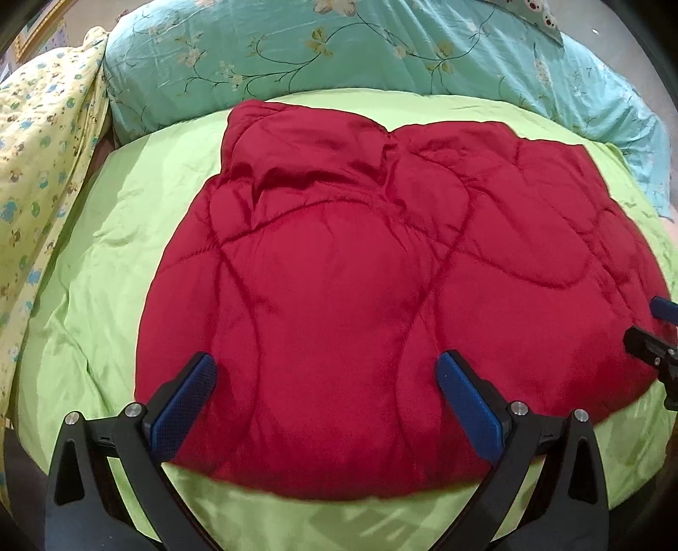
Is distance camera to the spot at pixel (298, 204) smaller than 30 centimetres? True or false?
True.
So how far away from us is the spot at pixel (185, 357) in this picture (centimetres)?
It's 10.7 centimetres away.
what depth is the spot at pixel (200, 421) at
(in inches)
Maybe 3.7 inches.
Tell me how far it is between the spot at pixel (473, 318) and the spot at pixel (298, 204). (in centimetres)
Just about 12.0 centimetres.
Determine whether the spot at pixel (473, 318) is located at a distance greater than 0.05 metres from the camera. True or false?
True.
